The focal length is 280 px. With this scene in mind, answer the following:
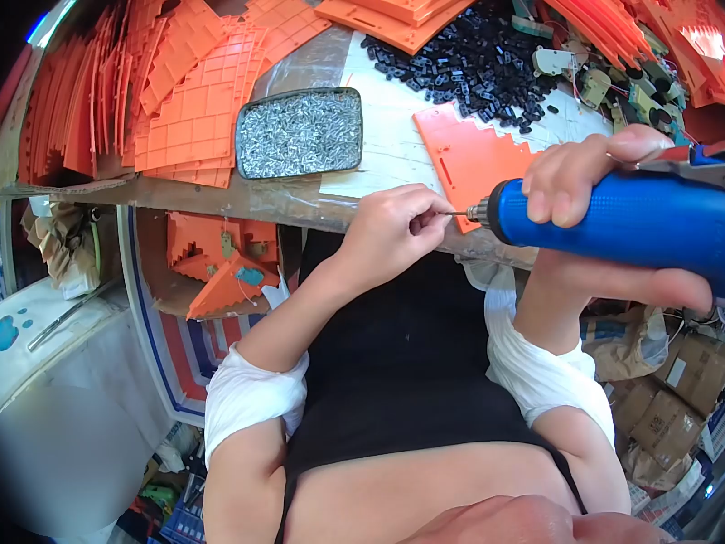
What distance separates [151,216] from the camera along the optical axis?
0.613m

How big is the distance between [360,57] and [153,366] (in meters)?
1.040

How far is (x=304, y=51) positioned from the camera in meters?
0.240

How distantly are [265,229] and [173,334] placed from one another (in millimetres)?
680

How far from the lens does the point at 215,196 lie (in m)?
0.285

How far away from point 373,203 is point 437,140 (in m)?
0.107

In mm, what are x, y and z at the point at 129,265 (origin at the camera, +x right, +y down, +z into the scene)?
(-711, -21, 621)

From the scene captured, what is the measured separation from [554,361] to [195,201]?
43.6cm

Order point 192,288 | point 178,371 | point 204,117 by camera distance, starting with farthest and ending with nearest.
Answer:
point 178,371 → point 192,288 → point 204,117

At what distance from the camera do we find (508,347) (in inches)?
10.88

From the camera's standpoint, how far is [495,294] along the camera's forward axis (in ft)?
1.295

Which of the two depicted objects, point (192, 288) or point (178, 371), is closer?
point (192, 288)

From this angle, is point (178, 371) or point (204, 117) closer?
point (204, 117)

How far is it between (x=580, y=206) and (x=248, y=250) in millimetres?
597

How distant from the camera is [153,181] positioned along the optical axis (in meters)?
0.273

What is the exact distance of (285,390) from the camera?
0.269 meters

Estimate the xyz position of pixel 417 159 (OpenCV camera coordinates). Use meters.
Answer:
(0.056, -0.118, 0.271)

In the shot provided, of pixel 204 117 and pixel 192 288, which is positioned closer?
pixel 204 117

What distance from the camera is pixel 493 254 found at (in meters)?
0.291

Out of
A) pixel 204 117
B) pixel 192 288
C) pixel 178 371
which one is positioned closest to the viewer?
pixel 204 117

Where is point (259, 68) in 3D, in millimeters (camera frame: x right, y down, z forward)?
(-119, -221, 229)

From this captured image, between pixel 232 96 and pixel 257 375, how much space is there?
302mm

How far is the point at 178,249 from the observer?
1.882 feet
